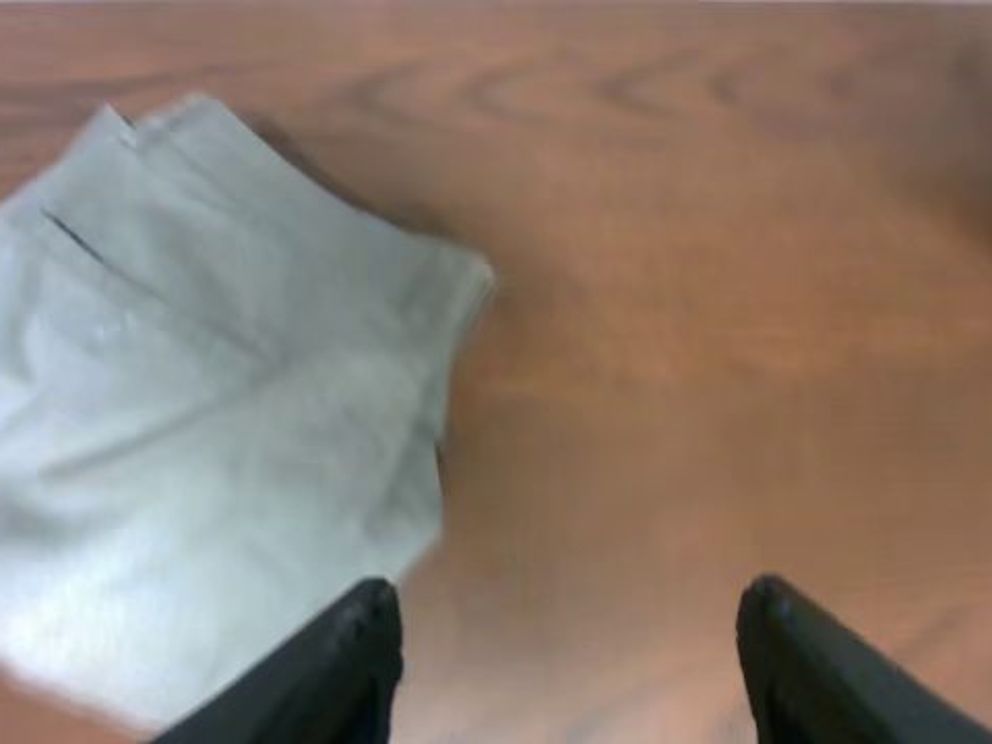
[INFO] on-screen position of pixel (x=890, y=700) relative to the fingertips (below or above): below
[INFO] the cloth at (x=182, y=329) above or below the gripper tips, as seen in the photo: above
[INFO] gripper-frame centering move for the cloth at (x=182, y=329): 17.7 cm to the left / 4.4 cm down
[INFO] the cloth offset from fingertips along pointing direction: 21.1 cm
